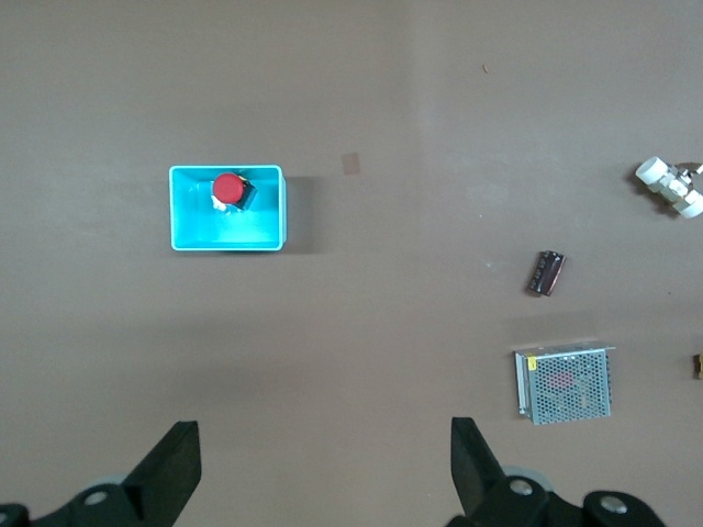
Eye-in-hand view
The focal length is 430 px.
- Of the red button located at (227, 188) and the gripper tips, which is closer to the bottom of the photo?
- The gripper tips are closer to the bottom edge than the red button located at (227, 188).
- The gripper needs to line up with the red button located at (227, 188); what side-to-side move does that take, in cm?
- Roughly 14.9 centimeters left.
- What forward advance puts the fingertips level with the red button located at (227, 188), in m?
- Approx. 0.380 meters.
